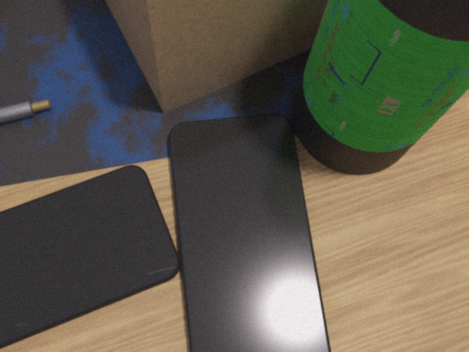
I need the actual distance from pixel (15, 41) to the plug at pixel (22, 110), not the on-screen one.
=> Approx. 5.2 cm.
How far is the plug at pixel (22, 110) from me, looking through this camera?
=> Approx. 33.4 cm.
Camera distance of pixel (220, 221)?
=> Approx. 32.0 cm.
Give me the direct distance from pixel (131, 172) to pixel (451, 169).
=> Approx. 19.0 cm.
